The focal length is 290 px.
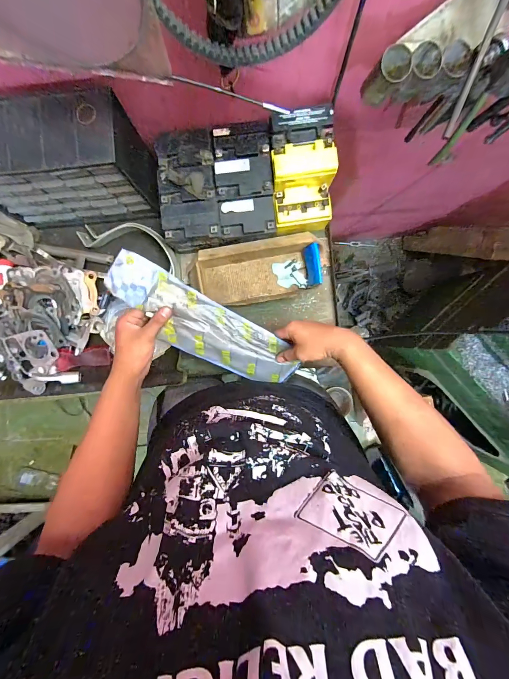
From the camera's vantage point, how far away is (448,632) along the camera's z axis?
173 millimetres

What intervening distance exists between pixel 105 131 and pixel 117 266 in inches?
8.18

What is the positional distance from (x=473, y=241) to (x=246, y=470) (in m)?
1.352

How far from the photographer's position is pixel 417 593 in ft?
0.629

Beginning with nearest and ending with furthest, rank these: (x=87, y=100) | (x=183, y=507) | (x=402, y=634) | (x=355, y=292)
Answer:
(x=402, y=634) → (x=183, y=507) → (x=87, y=100) → (x=355, y=292)

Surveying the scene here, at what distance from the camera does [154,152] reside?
564 millimetres

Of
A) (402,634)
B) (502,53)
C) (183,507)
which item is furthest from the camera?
(502,53)

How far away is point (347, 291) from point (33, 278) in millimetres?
1176

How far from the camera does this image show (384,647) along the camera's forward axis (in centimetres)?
16.6

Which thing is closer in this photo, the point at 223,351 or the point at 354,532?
the point at 354,532

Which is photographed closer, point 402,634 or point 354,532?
point 402,634

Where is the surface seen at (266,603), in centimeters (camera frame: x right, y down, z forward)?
(0.7, 16.6, 18.3)

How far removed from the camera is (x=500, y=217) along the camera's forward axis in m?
1.144

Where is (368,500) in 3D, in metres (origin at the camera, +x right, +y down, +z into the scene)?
(0.101, 0.142, 0.259)

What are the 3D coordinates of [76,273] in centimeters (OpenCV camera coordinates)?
(-37.7, -14.0, 61.7)

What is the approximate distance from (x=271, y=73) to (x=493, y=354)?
0.882 m

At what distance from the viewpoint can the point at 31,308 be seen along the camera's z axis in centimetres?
59.6

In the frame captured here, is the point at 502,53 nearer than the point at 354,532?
No

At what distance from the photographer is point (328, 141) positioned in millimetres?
532

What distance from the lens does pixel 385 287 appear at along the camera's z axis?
129.2cm

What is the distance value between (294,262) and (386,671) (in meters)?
0.612

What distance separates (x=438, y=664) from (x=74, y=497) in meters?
0.405

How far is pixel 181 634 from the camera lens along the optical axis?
17.3cm
